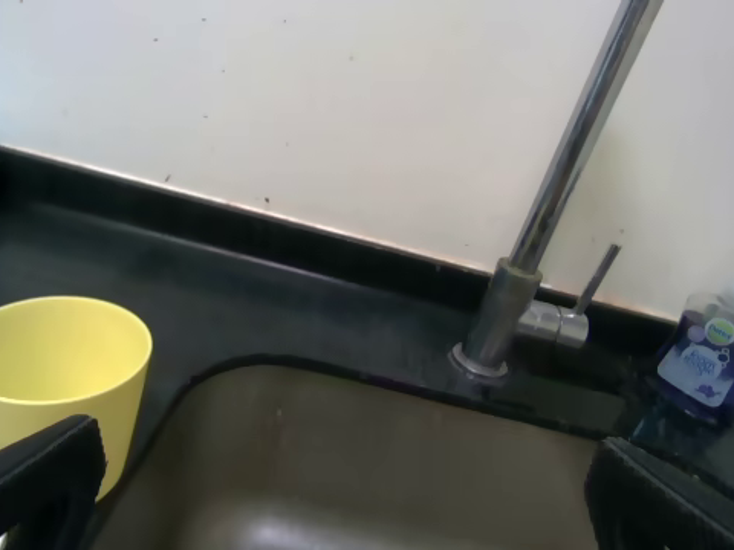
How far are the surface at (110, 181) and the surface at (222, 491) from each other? ~33.3 cm
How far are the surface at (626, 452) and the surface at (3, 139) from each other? ~57.4 cm
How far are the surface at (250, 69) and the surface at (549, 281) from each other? ~34.4 cm
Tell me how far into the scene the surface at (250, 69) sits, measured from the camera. ~43.3 cm
